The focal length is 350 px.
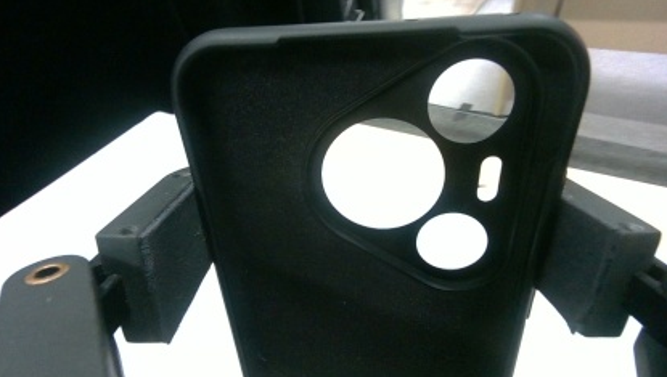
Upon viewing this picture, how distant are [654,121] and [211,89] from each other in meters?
1.792

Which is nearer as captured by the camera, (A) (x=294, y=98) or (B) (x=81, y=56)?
(A) (x=294, y=98)

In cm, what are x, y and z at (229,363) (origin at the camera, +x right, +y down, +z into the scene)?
(-8.6, 14.4, 28.5)

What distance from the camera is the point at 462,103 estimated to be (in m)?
1.583

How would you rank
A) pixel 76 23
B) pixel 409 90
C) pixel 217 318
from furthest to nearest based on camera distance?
pixel 76 23 → pixel 217 318 → pixel 409 90

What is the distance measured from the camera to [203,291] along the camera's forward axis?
13.30 inches

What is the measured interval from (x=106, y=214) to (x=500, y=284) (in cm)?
49.1

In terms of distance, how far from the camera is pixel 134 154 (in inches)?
20.88

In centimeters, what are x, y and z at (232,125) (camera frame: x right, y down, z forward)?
(-2.1, -1.3, 7.3)

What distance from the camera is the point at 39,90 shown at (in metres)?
0.965

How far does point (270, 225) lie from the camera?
80 millimetres

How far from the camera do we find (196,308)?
0.326m

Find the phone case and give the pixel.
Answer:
(380,196)

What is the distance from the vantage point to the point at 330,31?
6.6cm

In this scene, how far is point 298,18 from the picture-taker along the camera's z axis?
1.289 metres

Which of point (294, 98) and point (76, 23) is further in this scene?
point (76, 23)

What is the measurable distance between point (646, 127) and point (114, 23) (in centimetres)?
191.4

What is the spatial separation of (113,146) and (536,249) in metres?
0.627
